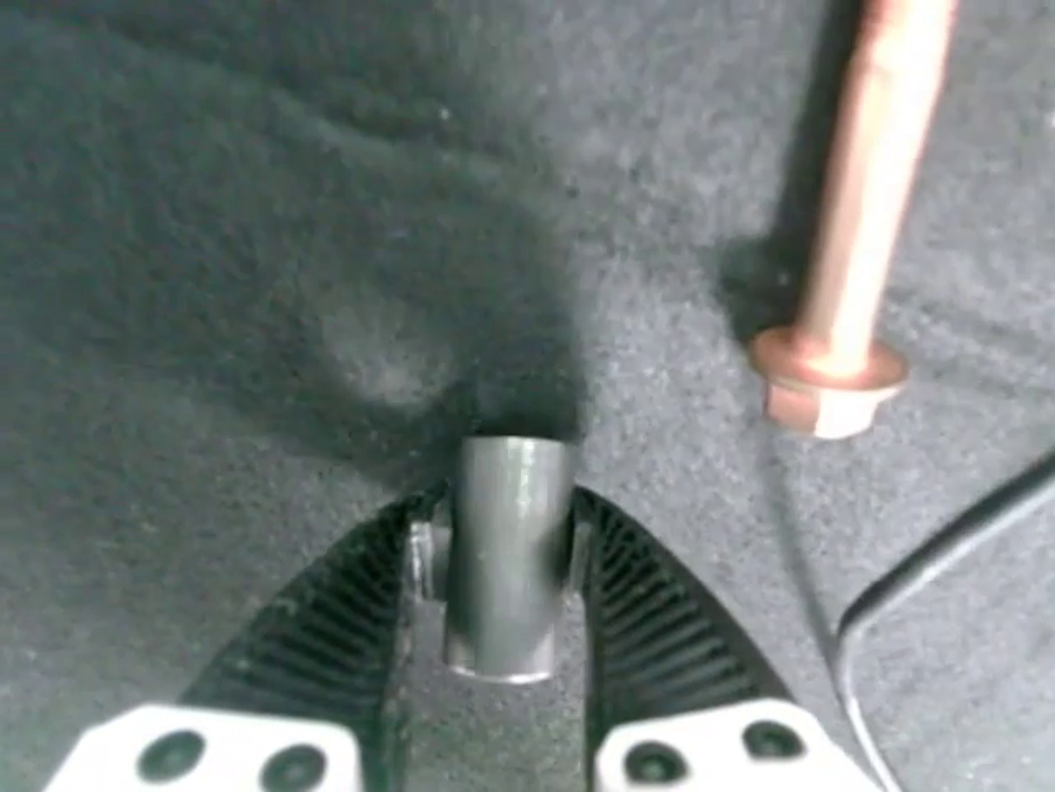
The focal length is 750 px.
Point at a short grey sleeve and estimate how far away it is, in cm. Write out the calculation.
Location: (506, 578)
Opposite edges: (504, 682), (515, 439)
Size in the image = √((515 − 504)² + (682 − 439)²) = 243 px
Physical size ≈ 3.8 cm
Depth = focal length × physical size / size in the image = 750 × 3.8 / 243 = 11.7 cm
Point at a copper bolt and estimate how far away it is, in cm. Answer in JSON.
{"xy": [858, 183], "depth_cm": 10.5}
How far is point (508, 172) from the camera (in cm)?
11.1
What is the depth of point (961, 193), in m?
0.11
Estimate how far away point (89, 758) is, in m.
0.07
